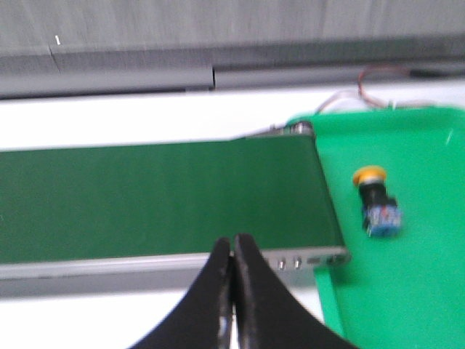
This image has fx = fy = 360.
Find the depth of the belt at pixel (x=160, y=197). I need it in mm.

349 mm

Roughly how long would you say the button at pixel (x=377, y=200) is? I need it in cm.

8.0 cm

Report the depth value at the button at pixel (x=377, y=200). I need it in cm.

38.0 cm

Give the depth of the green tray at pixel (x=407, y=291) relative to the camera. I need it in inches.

13.5 in

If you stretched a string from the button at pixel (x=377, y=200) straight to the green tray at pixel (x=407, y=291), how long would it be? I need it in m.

0.092 m

